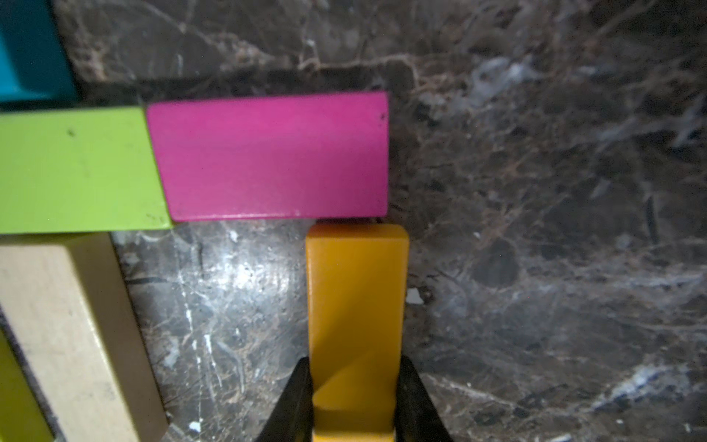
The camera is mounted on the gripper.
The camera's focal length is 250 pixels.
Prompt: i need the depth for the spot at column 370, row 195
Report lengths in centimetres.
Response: 6.6 cm

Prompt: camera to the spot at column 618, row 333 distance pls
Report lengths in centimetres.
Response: 9.4 cm

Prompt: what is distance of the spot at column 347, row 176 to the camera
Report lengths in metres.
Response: 0.065 m

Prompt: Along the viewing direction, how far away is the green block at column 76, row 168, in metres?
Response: 0.067 m

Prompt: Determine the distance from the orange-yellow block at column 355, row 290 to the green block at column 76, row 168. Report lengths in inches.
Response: 3.2 in

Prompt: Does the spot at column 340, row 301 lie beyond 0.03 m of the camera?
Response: Yep

